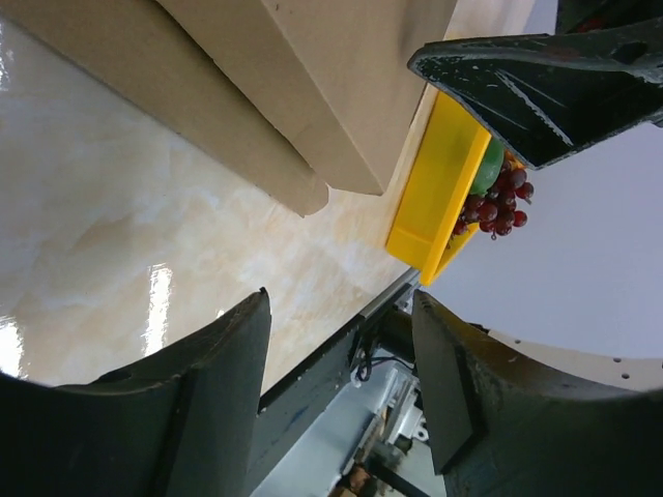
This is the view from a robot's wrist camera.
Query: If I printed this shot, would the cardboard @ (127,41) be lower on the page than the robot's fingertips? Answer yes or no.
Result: no
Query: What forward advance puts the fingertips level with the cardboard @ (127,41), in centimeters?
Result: 3.8 centimeters
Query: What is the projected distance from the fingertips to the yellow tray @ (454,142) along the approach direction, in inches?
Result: 9.6 inches
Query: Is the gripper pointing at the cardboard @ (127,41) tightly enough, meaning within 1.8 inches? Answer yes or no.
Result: no
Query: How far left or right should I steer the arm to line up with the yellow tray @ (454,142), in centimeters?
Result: 10.8 centimeters right
